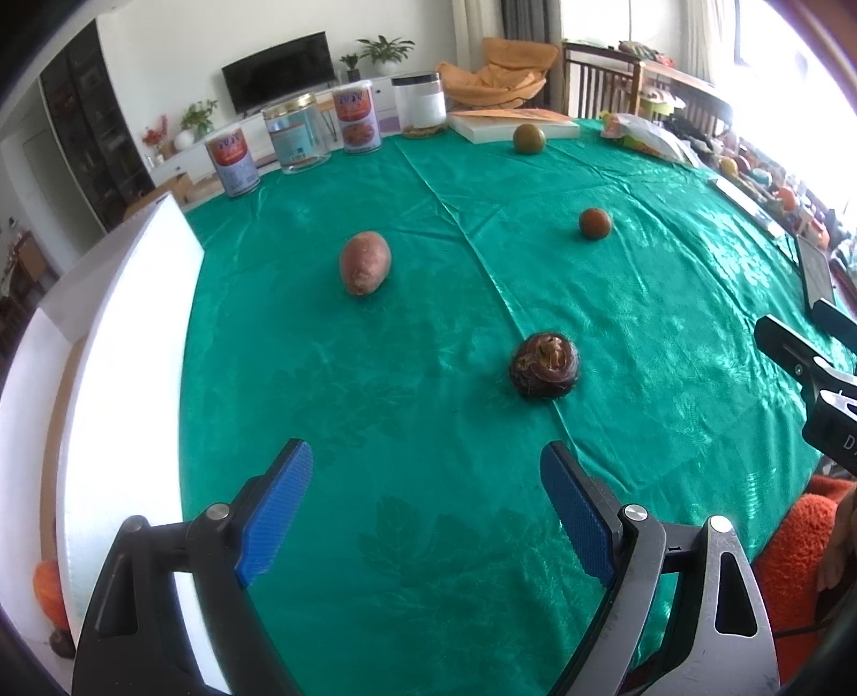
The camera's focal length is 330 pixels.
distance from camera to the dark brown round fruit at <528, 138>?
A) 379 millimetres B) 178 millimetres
A
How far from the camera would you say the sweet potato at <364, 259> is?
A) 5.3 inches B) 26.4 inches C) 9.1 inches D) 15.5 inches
C
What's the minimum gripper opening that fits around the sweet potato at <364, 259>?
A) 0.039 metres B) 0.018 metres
A
